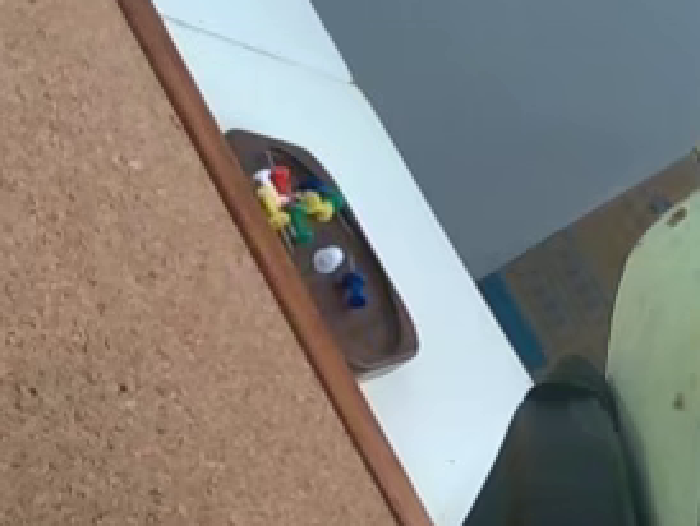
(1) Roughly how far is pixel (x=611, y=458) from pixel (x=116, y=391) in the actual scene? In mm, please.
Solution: 146 mm
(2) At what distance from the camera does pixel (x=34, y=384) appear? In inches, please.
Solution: 7.2 in
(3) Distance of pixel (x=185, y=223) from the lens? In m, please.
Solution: 0.264 m
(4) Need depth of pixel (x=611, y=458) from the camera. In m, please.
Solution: 0.070 m
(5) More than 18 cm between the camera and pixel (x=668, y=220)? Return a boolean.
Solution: false
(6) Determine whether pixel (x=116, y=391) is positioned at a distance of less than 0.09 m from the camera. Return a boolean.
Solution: false
